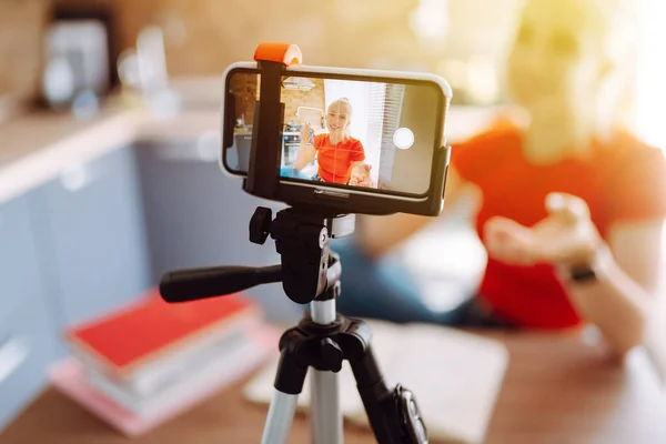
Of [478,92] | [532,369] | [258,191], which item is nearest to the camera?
[258,191]

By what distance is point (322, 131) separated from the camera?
1.91 ft

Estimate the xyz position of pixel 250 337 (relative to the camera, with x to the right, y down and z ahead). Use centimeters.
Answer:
(-14, 19, 109)

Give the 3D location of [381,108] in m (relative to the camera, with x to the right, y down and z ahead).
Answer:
(0.04, -0.10, 0.56)

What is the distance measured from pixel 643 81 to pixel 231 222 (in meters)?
1.32

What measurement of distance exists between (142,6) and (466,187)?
1538mm

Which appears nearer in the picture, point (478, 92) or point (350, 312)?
point (350, 312)

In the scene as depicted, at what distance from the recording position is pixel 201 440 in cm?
86

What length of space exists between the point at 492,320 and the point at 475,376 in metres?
0.52

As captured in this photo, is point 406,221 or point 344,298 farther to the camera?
point 406,221

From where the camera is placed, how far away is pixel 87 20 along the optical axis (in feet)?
7.89

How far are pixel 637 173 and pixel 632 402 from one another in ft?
1.78

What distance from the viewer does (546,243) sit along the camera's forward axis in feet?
3.42

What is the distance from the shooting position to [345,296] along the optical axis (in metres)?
1.51

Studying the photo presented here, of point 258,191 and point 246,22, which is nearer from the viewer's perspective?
point 258,191

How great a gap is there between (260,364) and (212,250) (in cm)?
130

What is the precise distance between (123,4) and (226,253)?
1.03 meters

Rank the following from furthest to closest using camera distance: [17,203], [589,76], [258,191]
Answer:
[17,203], [589,76], [258,191]

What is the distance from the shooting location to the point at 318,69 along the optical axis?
0.56 metres

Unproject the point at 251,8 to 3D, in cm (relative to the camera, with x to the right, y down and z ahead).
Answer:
(-30, -78, 240)

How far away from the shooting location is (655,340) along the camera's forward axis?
1186 millimetres

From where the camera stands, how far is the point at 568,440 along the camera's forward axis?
0.83 meters

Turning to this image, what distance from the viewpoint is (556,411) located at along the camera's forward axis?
888mm
